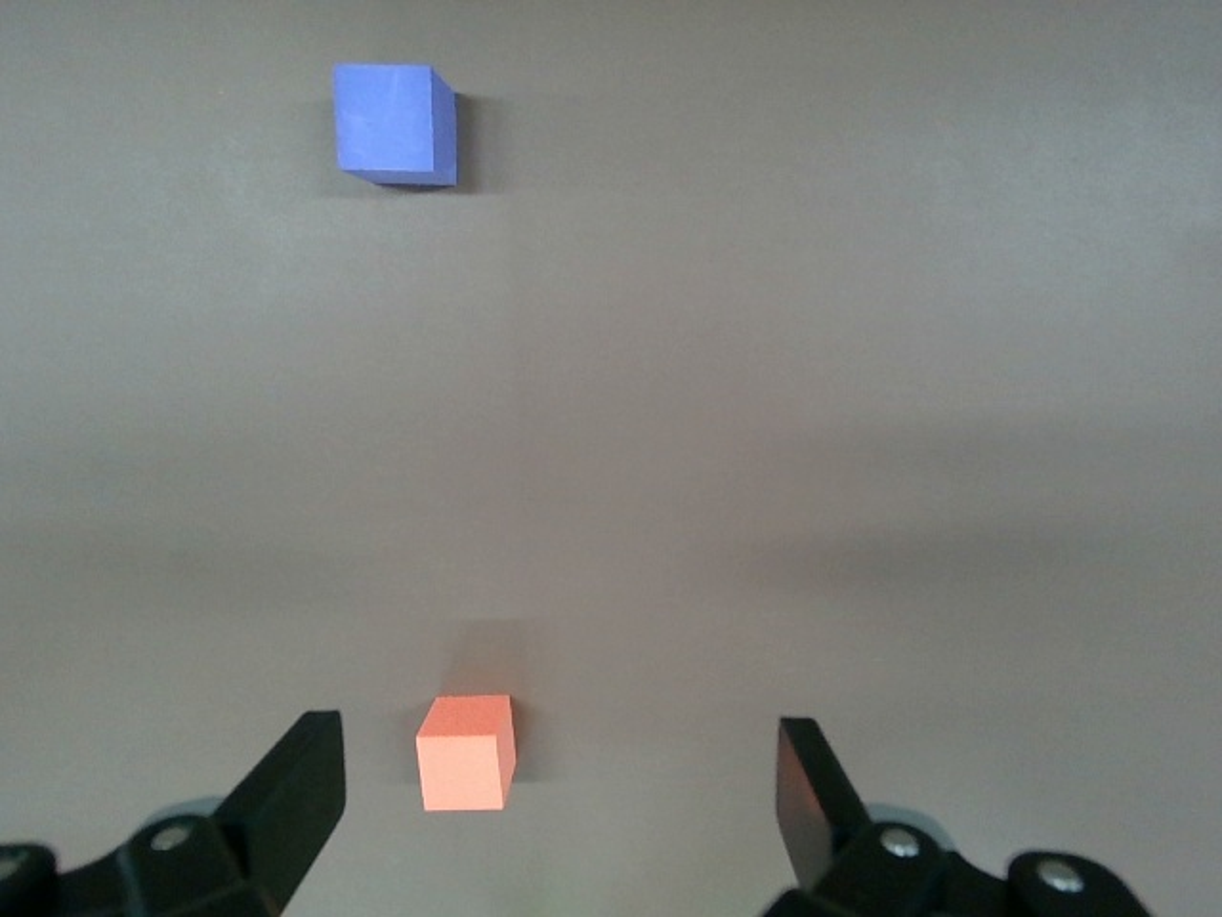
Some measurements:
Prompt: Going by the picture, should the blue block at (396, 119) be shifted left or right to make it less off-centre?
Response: right

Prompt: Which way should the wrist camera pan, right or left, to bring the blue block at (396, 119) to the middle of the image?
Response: left

